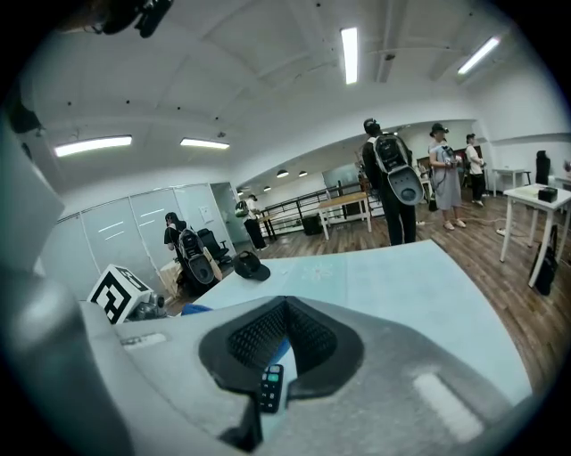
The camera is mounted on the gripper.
Operator: What depth does the camera see the surface at [350, 223] at?
Robot: 3.27 meters.
Operator: what depth is the surface at [390, 302] at
Robot: 0.31 meters.
Operator: Let me know the depth of the surface at [407, 258].
Robot: 0.44 meters.
Operator: Is it the case that the surface at [232, 236] is closer to the camera than the surface at [211, 180]? (Y/N)
Robot: N.
